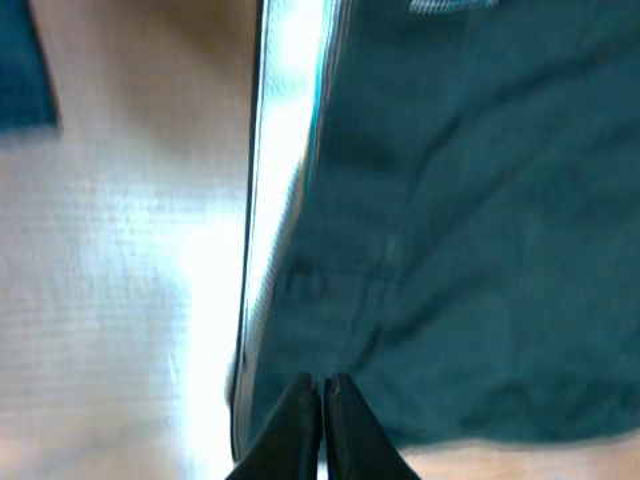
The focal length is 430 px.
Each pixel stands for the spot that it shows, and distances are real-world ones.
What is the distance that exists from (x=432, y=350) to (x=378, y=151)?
0.361 ft

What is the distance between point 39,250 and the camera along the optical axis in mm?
152

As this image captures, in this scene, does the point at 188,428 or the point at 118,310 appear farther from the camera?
the point at 188,428

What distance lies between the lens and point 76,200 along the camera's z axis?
149 mm

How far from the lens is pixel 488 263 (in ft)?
0.700

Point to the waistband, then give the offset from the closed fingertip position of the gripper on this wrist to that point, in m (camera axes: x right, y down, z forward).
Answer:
[282, 160], offset (-0.014, -0.064, 0.068)

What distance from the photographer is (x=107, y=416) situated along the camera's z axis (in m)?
0.188

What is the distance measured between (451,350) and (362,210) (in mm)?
99

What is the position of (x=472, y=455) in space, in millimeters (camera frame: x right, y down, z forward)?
(96, 136, 271)

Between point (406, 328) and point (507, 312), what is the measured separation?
6.0 centimetres

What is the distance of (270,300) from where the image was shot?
0.186 meters

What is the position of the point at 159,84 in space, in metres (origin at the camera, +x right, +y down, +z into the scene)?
(-0.053, -0.051, 0.142)

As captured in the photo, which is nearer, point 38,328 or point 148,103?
point 148,103

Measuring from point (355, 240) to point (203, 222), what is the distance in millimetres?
63

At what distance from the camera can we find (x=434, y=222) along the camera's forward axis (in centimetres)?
19.4

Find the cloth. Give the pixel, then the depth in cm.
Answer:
[520,227], 21.3 cm

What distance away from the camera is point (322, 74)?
15.4 centimetres

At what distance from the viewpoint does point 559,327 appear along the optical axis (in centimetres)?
24.5

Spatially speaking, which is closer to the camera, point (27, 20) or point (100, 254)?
point (27, 20)
